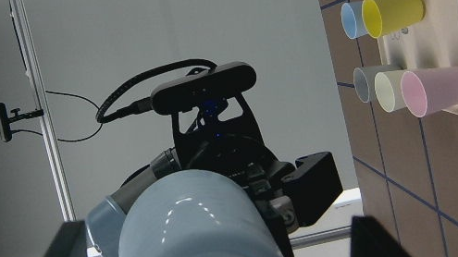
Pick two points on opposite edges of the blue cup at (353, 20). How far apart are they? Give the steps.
Actual span ≈ 7.3 cm
Edges: (350, 3), (356, 37)
Span in the image = √((356 - 350)² + (37 - 3)²) = 35 px
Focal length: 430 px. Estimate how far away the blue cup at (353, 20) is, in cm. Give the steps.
Depth = focal length × actual span / span in the image = 430 × 7.3 / 35 = 89.7 cm
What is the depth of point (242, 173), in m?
0.310
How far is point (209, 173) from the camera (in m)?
0.281
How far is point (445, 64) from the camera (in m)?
0.729
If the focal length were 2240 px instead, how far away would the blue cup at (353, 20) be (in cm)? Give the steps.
Depth = focal length × actual span / span in the image = 2240 × 7.3 / 35 = 467.2 cm
